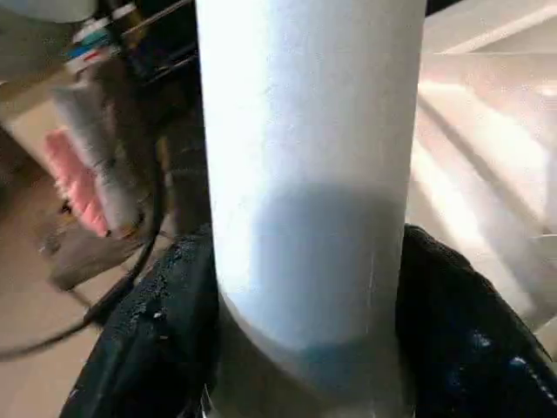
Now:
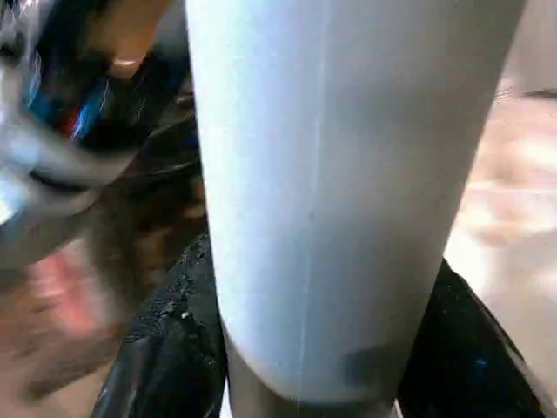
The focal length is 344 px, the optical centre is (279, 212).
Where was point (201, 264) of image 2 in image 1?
on the gripper
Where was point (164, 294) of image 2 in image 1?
on the gripper
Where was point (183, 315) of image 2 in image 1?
on the gripper
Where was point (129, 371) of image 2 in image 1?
on the gripper
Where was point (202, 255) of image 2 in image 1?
on the gripper
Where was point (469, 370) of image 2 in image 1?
on the gripper
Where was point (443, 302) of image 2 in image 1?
on the gripper
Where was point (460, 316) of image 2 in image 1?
on the gripper
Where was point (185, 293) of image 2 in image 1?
on the gripper
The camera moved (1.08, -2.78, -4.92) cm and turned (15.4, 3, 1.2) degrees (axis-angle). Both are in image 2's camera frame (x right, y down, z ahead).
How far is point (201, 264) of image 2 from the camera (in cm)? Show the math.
Match in image 1: it moves with the camera, so can't triangulate
Estimated depth ≈ 7.8 cm
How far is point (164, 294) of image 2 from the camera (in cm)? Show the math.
Match in image 1: it moves with the camera, so can't triangulate
Estimated depth ≈ 7.1 cm
